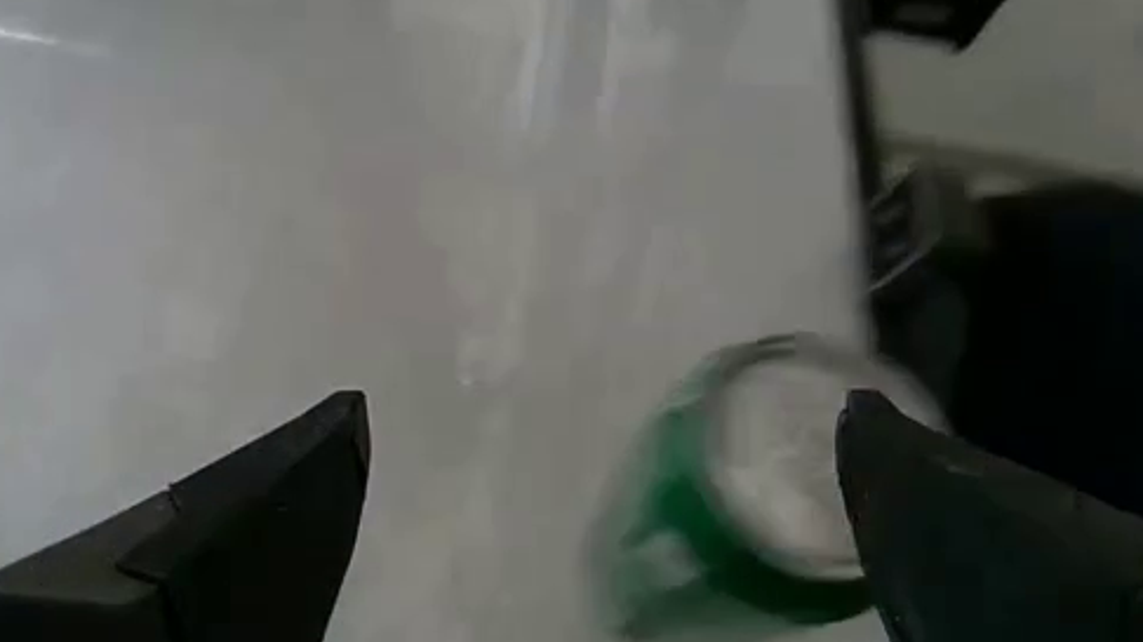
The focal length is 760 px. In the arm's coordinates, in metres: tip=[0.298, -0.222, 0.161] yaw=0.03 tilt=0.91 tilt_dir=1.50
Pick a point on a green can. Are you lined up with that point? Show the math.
Green can: pixel (756, 506)
Where the gripper would land if lowered vertically: (508, 626)
Gap right in the picture: about 0.040 m
Gap up in the picture: about 0.004 m
Picture right, in the arm's axes = (cos(yaw), sin(yaw)) = (cos(0.03), sin(0.03)) = (1.000, 0.030)
Picture up, in the arm's axes = (-sin(yaw), cos(yaw)) = (-0.030, 1.000)
Move = gap right * picture right + gap up * picture up = 0.040 * (1.000, 0.030) + 0.004 * (-0.030, 1.000) = (0.040, 0.005) m
Goal = tip + move = (0.298, -0.222) + (0.040, 0.005) = (0.338, -0.217) m
Distance to move = sqrt(0.040^2 + 0.005^2) = 0.040 m
Lined up (within 0.02 m)? 0.040 >= 0.02, so no
